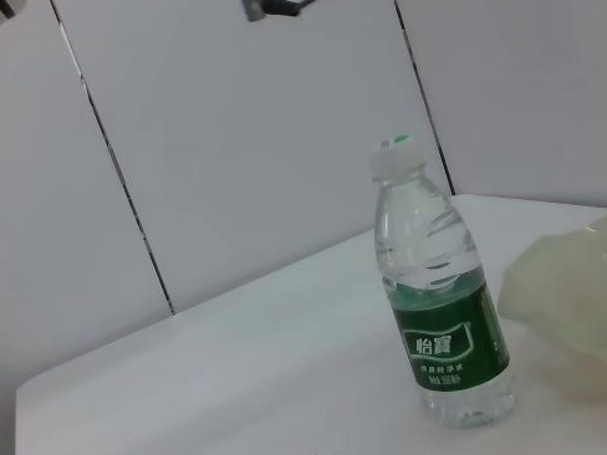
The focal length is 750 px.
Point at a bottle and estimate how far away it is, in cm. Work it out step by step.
Pixel: (427, 254)
Opposite edges: (389, 141), (481, 425)
Size in the image = sqrt((481 - 389)**2 + (425 - 141)**2) = 299 px
Real size ~ 17.8 cm
Distance = focal length * real size / size in the image = 750 * 17.8 / 299 = 44.6 cm
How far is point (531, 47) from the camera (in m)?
0.778
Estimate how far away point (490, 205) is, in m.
0.901
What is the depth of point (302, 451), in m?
0.493
